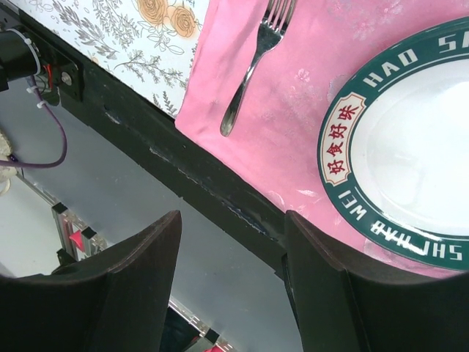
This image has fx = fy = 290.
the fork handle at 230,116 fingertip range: 17.9 cm
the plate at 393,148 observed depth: 23.6 cm
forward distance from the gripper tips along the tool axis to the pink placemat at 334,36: 13.8 cm
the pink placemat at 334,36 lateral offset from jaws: right: 7.5 cm
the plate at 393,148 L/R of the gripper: right
